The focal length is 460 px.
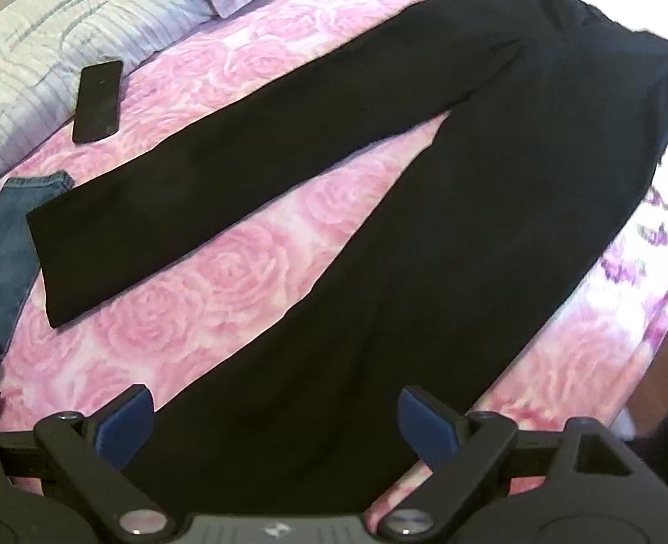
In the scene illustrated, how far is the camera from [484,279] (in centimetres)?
40.4

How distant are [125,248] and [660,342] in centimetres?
57.9

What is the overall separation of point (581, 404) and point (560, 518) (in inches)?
13.39

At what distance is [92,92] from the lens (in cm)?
62.9

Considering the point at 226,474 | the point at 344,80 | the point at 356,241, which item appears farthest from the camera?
the point at 344,80

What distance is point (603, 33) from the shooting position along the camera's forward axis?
596 millimetres

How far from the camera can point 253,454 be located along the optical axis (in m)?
0.343

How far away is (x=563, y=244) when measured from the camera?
1.357 ft

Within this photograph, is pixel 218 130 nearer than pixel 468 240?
No

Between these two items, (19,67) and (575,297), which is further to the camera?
(19,67)

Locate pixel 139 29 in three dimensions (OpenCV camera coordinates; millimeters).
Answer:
(-326, -429, 665)

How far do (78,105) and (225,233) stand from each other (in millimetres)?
399

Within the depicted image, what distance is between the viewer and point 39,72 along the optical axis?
0.588 metres

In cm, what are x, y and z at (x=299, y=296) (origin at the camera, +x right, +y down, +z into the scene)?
(-3.2, 2.3, 42.9)

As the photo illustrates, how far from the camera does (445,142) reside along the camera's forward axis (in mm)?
501

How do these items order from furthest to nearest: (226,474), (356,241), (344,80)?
1. (344,80)
2. (356,241)
3. (226,474)

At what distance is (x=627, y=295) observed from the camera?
38.5cm

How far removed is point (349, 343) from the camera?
1.258 ft

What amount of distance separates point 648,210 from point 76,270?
667 mm

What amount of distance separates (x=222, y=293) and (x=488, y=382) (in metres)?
0.263

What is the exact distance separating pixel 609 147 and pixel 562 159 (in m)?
0.079

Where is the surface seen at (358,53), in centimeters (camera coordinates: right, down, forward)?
(4.2, -31.6, 61.2)
